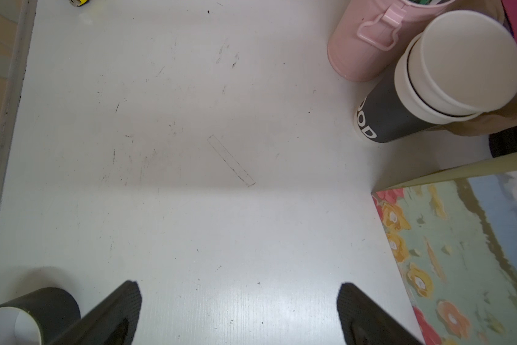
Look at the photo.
- In gripper-forward terms, how far away is the stacked lidless cups located at 441,77 from the tips?
- About 13.2 centimeters.
- Would the gripper have to move left or right to meet the stacked lidless cups located at 441,77?
- Right.
- Please tell me how far I should go up or down in the gripper's frame to center on the stacked lidless cups located at 441,77.
- Up: 8.1 centimeters.
